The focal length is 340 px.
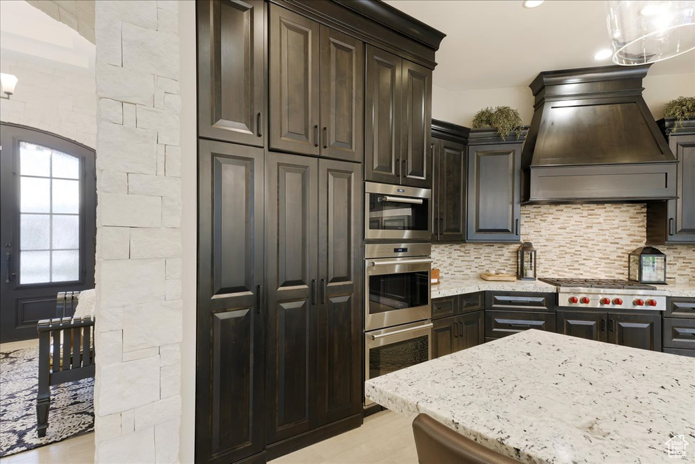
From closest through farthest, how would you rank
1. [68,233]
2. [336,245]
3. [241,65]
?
[241,65]
[336,245]
[68,233]

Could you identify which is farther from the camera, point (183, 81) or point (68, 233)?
point (68, 233)

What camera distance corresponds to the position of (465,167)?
364 cm

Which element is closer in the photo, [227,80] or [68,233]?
[227,80]

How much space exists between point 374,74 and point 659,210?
3.26 m

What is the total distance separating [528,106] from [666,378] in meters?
3.64

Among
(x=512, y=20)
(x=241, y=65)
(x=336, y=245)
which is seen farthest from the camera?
(x=512, y=20)

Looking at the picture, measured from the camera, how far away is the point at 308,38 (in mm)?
2107

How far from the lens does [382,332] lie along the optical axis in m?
2.52

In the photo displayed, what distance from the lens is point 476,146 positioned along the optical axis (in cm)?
365

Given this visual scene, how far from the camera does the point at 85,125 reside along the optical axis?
460 centimetres

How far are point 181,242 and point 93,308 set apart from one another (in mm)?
1904

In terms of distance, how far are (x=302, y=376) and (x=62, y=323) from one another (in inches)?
68.8

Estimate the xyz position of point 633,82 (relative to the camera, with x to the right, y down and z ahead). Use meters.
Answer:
(2.87, -1.50, 3.40)

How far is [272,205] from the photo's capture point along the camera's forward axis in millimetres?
1987

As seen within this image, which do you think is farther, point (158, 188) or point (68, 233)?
point (68, 233)

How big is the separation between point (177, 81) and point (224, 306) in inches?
44.6

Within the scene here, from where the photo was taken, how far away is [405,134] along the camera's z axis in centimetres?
266

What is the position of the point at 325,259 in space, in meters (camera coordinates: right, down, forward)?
(-0.14, 0.18, 2.22)

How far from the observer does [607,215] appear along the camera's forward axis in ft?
12.2

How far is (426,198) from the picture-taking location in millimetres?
2809

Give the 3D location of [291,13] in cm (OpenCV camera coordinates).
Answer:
(-33, -131, 203)

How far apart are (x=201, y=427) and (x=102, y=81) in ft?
5.49
